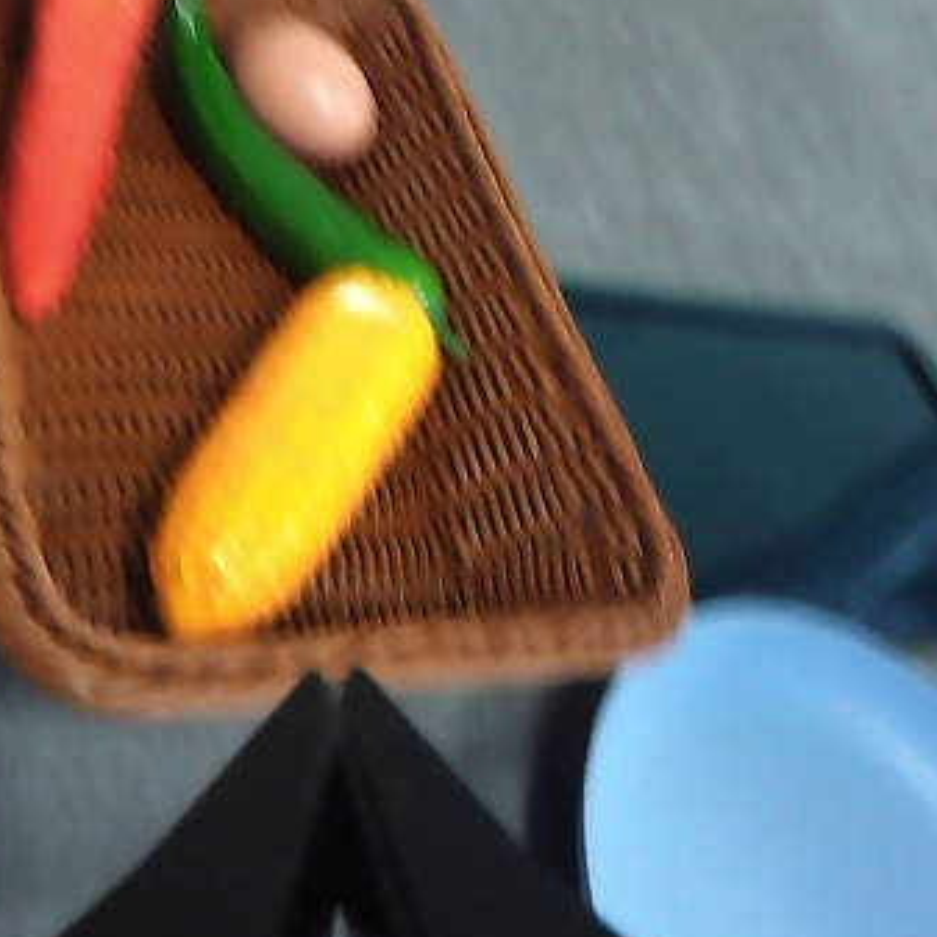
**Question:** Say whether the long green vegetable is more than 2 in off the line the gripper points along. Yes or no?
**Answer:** No

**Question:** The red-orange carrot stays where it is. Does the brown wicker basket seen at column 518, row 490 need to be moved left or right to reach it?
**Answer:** Left

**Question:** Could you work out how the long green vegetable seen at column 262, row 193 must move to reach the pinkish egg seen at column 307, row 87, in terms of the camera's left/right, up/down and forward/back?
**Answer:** 0.6 in to the right, 1.6 in up and 0.9 in forward

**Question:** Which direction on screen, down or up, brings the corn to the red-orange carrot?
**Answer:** Up

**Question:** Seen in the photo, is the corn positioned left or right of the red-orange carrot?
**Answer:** Right

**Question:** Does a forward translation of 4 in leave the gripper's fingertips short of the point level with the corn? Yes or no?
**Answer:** Yes

